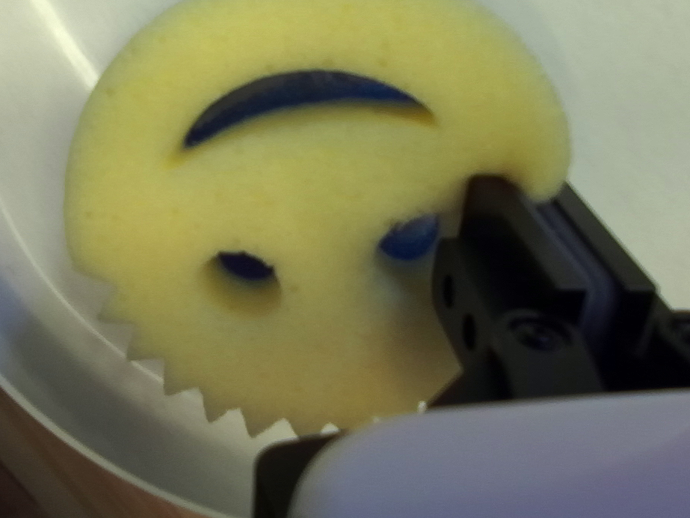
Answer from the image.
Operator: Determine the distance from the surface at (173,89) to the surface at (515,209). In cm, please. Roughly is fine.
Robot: 6
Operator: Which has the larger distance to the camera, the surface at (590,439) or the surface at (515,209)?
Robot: surface at (515,209)
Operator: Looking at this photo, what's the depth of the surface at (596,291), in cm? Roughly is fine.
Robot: 13
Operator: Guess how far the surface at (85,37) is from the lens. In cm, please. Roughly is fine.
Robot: 18
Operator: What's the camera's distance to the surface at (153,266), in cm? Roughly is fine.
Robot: 16
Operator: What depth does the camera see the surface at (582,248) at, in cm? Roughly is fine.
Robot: 14
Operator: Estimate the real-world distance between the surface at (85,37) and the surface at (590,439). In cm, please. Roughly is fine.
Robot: 15
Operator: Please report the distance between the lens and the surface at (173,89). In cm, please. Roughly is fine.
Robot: 14
